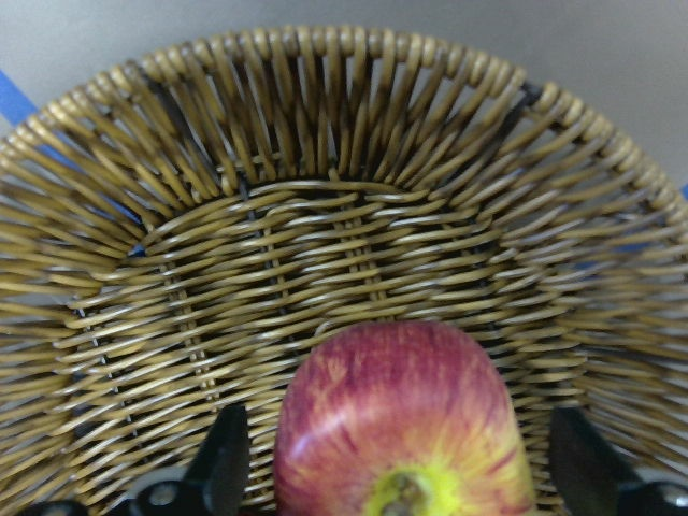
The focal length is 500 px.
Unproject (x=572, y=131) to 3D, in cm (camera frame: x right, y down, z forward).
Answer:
(5.9, -3.4, 13.5)

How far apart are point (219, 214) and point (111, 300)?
0.169 ft

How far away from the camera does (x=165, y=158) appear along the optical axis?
0.522 ft

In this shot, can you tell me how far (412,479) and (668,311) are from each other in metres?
0.104

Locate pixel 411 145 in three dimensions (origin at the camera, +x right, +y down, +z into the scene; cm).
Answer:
(1.8, -3.6, 16.1)

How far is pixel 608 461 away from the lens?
0.353ft

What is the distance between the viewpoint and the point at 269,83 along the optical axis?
14.1 cm

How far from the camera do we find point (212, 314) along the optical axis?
0.599 feet

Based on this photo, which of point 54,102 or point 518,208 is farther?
point 518,208

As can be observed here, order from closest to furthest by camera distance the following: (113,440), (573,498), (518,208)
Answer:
(573,498) < (518,208) < (113,440)

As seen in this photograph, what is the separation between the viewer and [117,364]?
0.184m

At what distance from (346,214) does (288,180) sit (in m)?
0.024

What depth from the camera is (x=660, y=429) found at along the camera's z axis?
0.597 feet

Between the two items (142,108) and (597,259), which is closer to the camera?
(142,108)

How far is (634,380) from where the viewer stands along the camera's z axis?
0.602 ft

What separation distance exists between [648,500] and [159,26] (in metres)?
0.177

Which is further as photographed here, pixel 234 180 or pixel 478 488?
pixel 234 180

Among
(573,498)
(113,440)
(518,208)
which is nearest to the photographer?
(573,498)

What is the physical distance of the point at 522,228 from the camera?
0.571 feet

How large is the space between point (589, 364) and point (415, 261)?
0.078 m

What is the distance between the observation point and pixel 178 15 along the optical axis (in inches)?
6.10

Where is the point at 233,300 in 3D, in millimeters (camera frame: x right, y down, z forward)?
(-43, 15, 182)

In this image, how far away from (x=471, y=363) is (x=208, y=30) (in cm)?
12.9
